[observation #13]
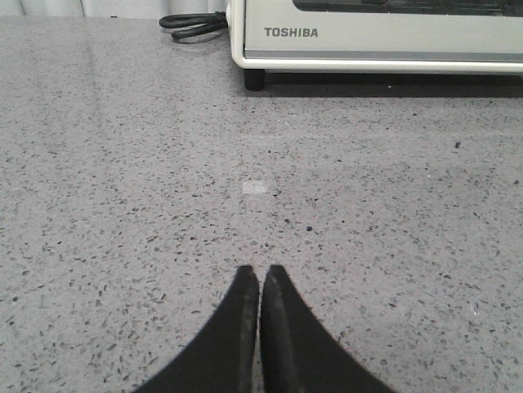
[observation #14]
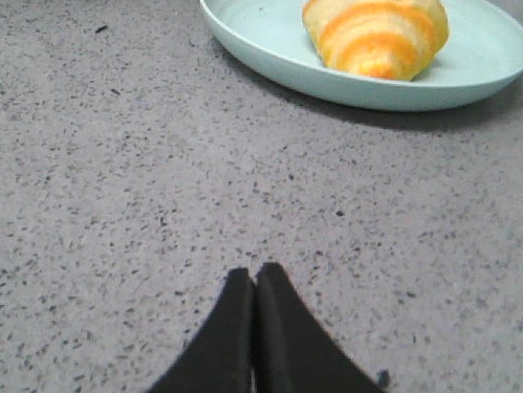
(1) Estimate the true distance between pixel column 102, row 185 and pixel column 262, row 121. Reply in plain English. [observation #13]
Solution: Looks like 12.5cm.
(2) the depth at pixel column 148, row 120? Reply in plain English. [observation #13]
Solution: Roughly 29.5cm from the viewpoint.
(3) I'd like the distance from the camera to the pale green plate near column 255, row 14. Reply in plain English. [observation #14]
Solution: I'd estimate 34.6cm.
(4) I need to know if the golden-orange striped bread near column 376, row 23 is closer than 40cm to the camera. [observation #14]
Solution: yes
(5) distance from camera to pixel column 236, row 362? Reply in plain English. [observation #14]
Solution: Roughly 7.7cm from the viewpoint.
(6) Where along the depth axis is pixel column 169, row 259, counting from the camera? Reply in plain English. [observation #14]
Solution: The camera is 17.8cm from pixel column 169, row 259.
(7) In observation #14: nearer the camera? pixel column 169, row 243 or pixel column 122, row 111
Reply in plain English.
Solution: The nearer one is pixel column 169, row 243.
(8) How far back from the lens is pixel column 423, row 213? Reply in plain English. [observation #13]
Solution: I'd estimate 21.4cm.
